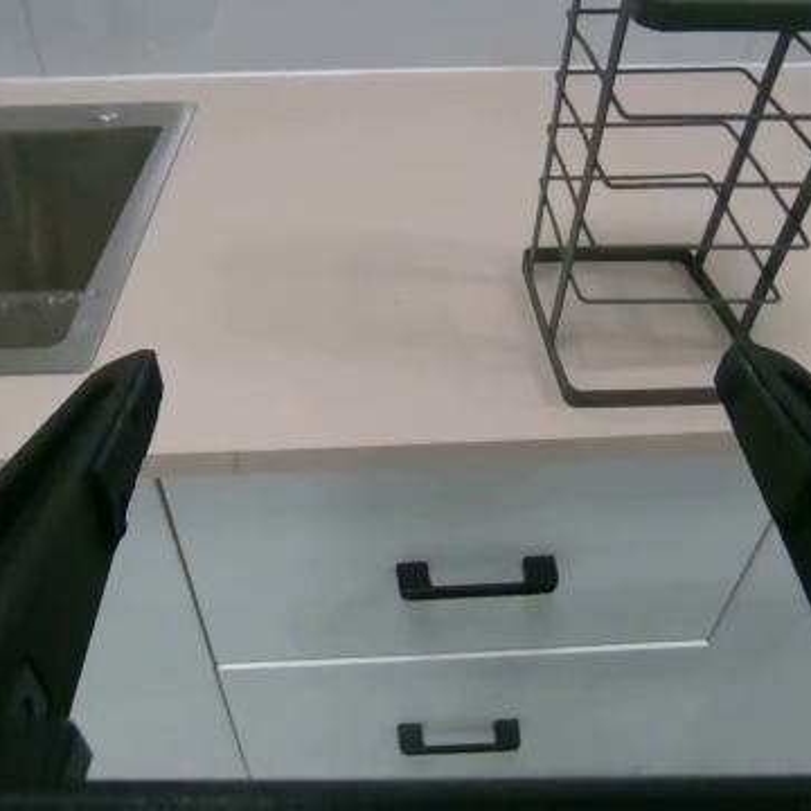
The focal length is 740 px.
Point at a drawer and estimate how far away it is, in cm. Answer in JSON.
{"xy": [296, 541], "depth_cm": 41.4}
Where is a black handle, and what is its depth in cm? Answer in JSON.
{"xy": [411, 573], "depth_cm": 44.4}
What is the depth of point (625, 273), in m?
0.491
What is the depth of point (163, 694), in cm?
51.6
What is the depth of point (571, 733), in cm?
62.4
